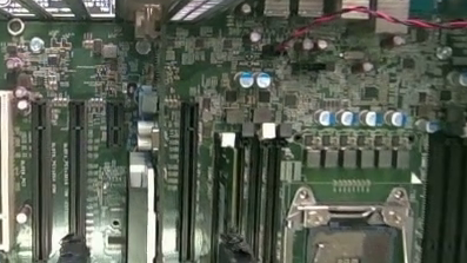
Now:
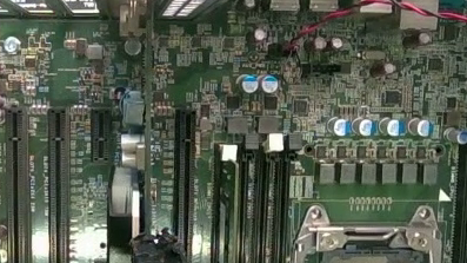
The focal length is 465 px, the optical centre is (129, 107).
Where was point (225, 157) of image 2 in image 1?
[224, 144]
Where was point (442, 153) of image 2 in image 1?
[414, 141]
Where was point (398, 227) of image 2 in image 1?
[375, 206]
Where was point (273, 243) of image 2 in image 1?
[266, 220]
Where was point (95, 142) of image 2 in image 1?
[111, 130]
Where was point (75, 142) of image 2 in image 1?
[92, 130]
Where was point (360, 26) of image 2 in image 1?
[343, 29]
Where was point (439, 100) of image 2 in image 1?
[411, 95]
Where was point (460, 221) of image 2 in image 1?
[430, 201]
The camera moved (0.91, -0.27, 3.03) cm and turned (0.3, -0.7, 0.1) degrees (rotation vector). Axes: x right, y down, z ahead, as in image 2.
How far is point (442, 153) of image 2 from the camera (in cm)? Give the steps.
Same point in image 1: (414, 141)
Lens distortion: too large to triangulate
Estimated depth ≈ 23.1 cm
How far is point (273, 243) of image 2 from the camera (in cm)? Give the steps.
Same point in image 1: (266, 220)
Lens distortion: small
Without the rotation = (266, 220) rotated by (-0.3, 0.7, -0.1) degrees = (273, 223)
Disparity in y = 223 - 243 = -20 px
Pixels from centre = 223 - 107 = 116 px
Depth = (focal length × move down - pixels from centre × move ahead) / disparity = (465 × (-0.27) - 116 × 3.03) / (-20) = (-125.55 - 351.48) / (-20) = -477.03 / (-20) = 23.9 cm
